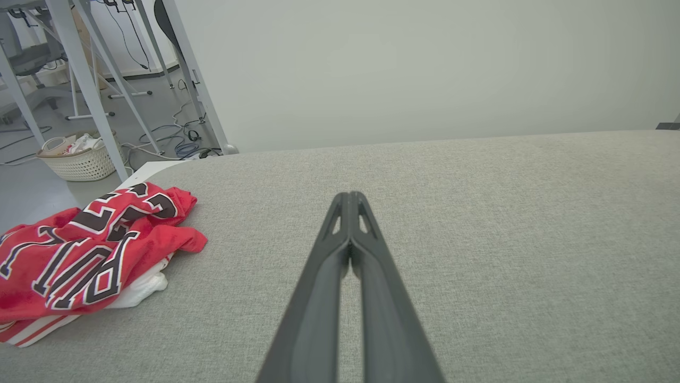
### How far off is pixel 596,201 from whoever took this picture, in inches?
12 inches

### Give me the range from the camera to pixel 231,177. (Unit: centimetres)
41 centimetres

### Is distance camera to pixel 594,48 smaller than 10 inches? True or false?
false

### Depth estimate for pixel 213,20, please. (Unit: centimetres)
55 centimetres

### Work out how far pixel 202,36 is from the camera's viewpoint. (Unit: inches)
23 inches

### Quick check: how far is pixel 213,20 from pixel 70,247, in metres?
0.54 metres

